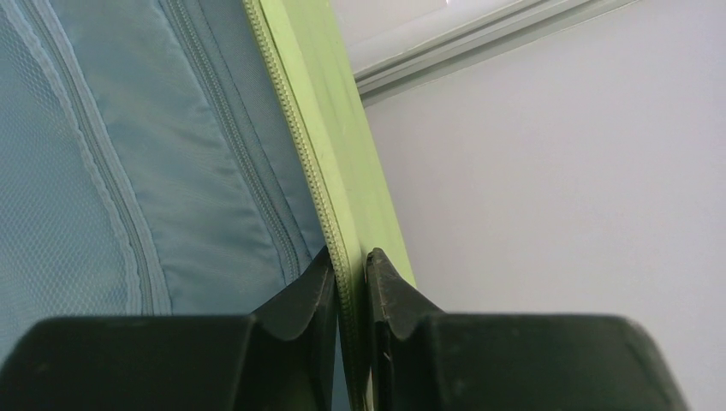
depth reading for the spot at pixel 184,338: 0.033 meters.
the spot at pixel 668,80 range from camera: 0.328 meters.
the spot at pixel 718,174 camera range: 0.290 meters.
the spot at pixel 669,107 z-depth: 0.319 meters.
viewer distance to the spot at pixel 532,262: 0.309 meters.
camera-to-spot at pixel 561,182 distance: 0.328 meters.
